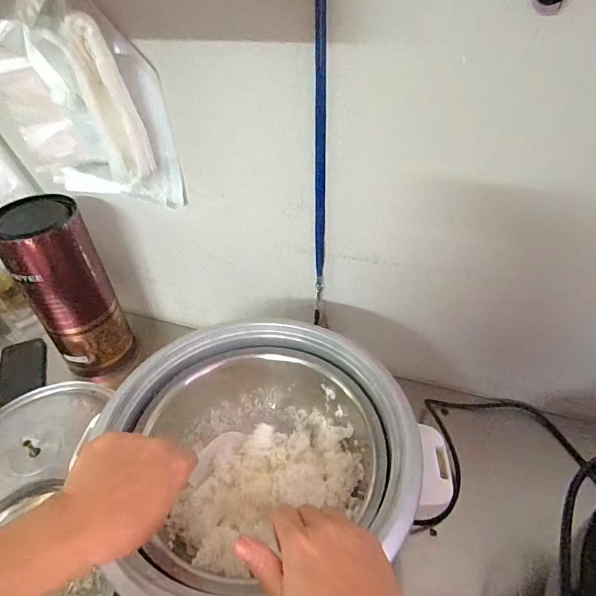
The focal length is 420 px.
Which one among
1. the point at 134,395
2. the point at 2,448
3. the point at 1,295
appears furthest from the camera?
the point at 1,295

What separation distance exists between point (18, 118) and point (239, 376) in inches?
19.73

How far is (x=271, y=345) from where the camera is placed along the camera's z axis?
0.527 m

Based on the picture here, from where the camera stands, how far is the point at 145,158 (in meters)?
0.624

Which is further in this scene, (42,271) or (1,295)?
(1,295)

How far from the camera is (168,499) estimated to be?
1.000 feet

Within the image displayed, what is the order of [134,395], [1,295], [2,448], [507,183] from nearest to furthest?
[134,395]
[507,183]
[2,448]
[1,295]

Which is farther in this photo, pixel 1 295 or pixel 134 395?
pixel 1 295

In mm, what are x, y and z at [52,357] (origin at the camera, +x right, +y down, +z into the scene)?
(-523, 128, 880)

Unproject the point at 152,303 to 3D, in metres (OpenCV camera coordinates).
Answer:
(-0.306, 0.014, 0.873)

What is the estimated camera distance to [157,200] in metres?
0.695

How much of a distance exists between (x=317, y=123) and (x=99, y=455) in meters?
0.448

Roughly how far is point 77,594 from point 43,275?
0.446 m

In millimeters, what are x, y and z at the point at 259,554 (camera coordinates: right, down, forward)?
(-28, 183, 294)

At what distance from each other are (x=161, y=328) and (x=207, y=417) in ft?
1.355

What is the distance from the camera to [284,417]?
546 millimetres

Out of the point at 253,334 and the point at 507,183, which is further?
the point at 507,183

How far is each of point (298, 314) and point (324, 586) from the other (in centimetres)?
51.7

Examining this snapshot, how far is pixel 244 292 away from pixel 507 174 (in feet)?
1.524

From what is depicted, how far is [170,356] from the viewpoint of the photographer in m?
0.505

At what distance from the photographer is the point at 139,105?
589mm

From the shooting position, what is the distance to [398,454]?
1.336 feet

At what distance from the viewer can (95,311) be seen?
2.432ft
